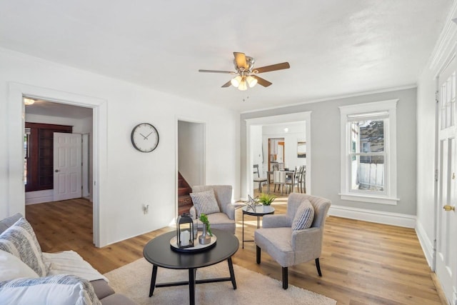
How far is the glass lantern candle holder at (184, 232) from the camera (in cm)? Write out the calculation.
Edges: (184, 213), (184, 248)
Real size ≈ 33.4 cm
Size in the image = 248 - 213 = 35 px
Focal length ≈ 230 px
Distance = focal length × real size / size in the image = 230 × 33.4 / 35 = 219.5 cm
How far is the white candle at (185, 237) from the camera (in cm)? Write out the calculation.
Edges: (185, 230), (185, 246)
Real size ≈ 15.0 cm
Size in the image = 246 - 230 = 16 px
Distance = focal length × real size / size in the image = 230 × 15.0 / 16 = 215.6 cm
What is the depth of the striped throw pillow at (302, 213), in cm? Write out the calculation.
Edges: (307, 199), (297, 230)
Real size ≈ 34.5 cm
Size in the image = √((307 - 297)² + (230 - 199)²) = 33 px
Distance = focal length × real size / size in the image = 230 × 34.5 / 33 = 240.5 cm
